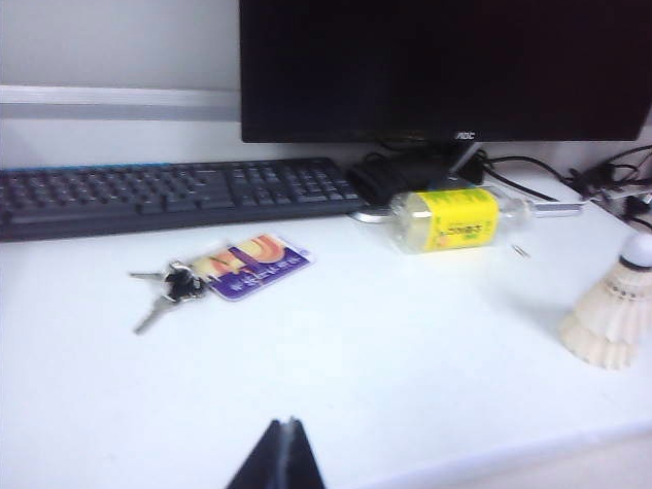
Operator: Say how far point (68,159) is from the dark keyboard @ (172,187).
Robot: 0.145 m
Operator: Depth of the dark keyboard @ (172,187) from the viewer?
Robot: 0.529 m
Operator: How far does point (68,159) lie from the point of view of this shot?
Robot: 0.567 m
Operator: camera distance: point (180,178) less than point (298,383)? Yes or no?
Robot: no
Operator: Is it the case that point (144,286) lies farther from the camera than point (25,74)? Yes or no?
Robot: no
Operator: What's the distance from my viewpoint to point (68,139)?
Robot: 0.556 m
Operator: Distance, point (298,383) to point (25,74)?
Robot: 0.452 m
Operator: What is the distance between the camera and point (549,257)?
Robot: 0.528 m
